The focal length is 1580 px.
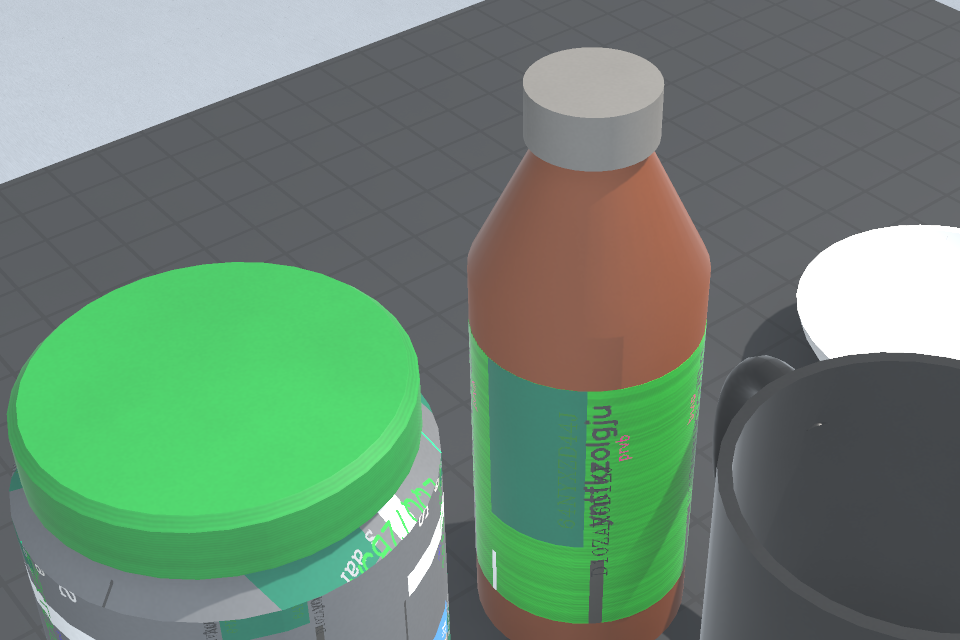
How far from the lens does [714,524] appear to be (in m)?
0.32

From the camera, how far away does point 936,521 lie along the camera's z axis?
37.0 centimetres

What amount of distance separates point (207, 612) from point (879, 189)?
15.01 inches

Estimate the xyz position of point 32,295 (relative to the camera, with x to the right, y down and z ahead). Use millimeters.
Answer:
(-153, -8, 539)

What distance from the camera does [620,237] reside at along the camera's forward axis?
33.9cm

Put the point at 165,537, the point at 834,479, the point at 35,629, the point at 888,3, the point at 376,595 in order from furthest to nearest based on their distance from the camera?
1. the point at 888,3
2. the point at 35,629
3. the point at 834,479
4. the point at 376,595
5. the point at 165,537

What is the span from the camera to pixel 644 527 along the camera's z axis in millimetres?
384

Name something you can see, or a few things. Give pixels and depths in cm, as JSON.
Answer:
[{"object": "jar", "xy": [230, 465], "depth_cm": 26.4}]

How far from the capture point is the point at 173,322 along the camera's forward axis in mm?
295

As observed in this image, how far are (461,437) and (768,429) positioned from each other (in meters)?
0.15

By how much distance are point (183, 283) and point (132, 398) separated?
0.111 ft

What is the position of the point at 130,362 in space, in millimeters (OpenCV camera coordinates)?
(-63, 8, 286)

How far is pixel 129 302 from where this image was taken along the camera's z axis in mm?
300

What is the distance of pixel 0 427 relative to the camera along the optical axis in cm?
48.6

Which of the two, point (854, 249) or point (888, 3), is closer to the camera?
point (854, 249)

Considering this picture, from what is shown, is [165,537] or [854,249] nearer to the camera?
[165,537]

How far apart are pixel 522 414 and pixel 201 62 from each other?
2.07 m

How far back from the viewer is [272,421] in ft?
0.90
